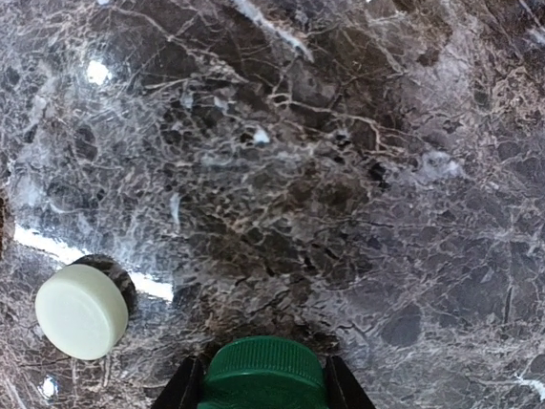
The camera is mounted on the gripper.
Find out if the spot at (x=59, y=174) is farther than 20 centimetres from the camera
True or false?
false
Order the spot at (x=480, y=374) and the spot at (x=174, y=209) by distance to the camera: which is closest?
the spot at (x=174, y=209)
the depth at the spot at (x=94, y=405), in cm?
10.2 centimetres
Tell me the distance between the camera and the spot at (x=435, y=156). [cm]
9.1 centimetres
